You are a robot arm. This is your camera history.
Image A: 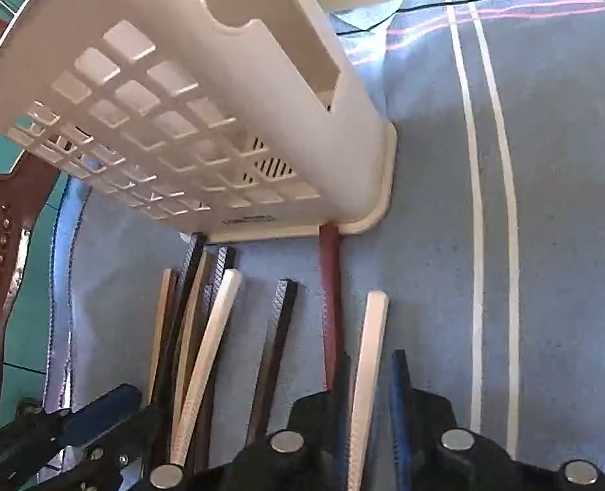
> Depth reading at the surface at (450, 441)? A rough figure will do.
about 7 centimetres
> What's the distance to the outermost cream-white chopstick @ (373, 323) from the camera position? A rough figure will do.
about 15 centimetres
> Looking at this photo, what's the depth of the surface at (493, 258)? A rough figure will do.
about 14 centimetres
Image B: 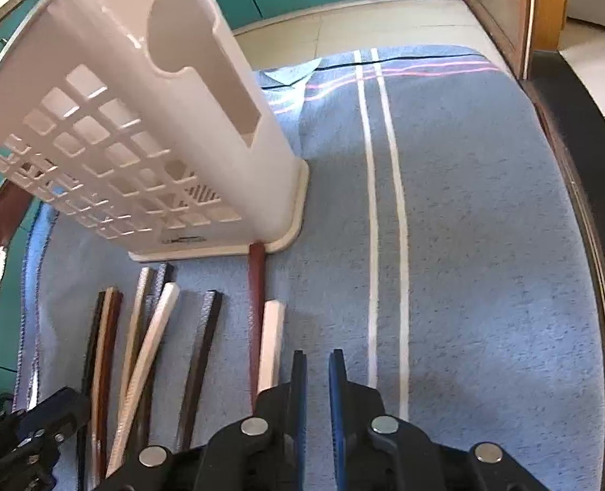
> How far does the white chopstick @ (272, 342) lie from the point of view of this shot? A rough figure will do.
about 15 centimetres
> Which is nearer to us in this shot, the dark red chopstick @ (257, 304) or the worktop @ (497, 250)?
the worktop
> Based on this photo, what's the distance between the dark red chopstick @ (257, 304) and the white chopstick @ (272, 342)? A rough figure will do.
about 2 centimetres
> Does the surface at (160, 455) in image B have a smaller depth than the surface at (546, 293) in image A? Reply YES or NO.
YES
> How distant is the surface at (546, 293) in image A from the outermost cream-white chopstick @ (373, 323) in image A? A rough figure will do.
about 7 centimetres
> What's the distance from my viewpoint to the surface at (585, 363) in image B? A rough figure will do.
about 8 centimetres
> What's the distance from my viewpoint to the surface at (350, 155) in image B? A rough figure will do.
about 18 centimetres
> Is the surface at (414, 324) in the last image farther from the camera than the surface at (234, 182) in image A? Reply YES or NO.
NO
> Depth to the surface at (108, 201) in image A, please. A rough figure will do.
about 30 centimetres
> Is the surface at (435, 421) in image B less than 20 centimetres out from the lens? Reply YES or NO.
YES
